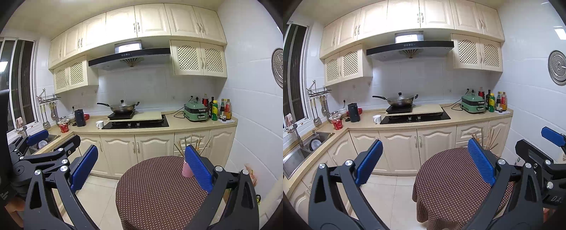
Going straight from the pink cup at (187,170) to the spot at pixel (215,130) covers 729 mm.
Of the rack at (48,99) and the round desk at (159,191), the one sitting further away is the rack.
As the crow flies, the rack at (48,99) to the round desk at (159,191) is 1833 mm.
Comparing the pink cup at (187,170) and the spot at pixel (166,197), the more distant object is the pink cup at (187,170).
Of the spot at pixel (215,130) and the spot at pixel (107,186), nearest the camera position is the spot at pixel (215,130).
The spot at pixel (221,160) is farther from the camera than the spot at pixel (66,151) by 954 mm.
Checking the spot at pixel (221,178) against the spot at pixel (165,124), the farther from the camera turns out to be the spot at pixel (165,124).
